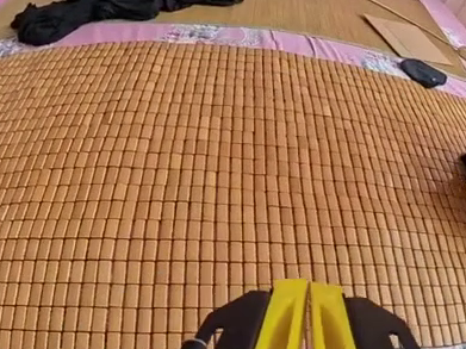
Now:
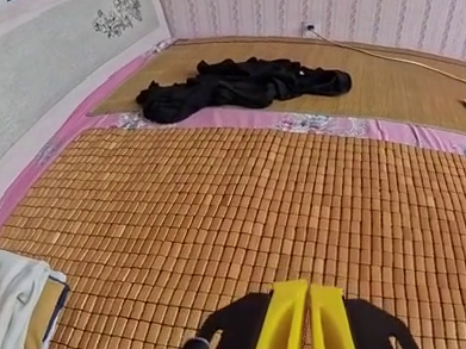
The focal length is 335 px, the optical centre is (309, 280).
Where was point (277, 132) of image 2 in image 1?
[162, 44]
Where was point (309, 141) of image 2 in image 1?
[197, 51]
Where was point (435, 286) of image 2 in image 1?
[333, 194]
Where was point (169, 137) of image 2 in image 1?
[46, 58]
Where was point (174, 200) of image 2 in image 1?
[51, 124]
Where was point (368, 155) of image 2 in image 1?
[261, 64]
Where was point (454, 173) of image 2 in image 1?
[352, 84]
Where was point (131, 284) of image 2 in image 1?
[11, 221]
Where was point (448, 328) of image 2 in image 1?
[349, 234]
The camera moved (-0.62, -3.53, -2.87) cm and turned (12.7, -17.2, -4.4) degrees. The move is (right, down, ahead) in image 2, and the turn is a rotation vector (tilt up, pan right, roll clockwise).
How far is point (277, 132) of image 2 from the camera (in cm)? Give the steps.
Match in image 1: (162, 44)
Lens distortion: too large to triangulate
Depth ≈ 118.2 cm
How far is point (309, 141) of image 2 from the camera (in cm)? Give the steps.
Match in image 1: (197, 51)
Lens distortion: too large to triangulate
Depth ≈ 115.7 cm
